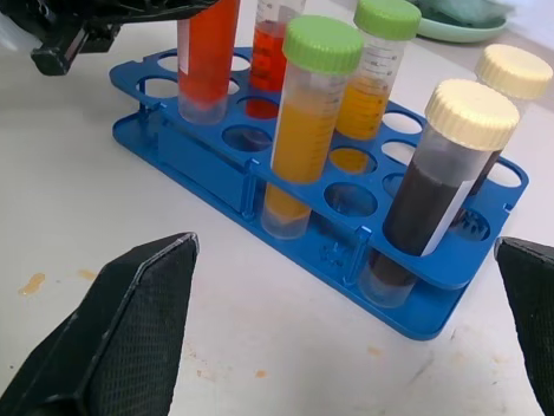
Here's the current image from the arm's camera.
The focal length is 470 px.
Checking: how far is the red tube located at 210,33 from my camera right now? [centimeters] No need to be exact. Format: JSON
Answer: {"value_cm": 24}
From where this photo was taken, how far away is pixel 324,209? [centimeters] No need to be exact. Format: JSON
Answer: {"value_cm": 23}
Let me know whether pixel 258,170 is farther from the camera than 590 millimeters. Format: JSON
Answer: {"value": false}
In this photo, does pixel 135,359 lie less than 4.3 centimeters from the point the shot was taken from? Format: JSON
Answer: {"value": false}
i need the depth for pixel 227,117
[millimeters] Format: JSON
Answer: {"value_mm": 278}
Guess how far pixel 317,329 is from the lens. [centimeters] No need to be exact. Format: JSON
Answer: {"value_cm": 23}
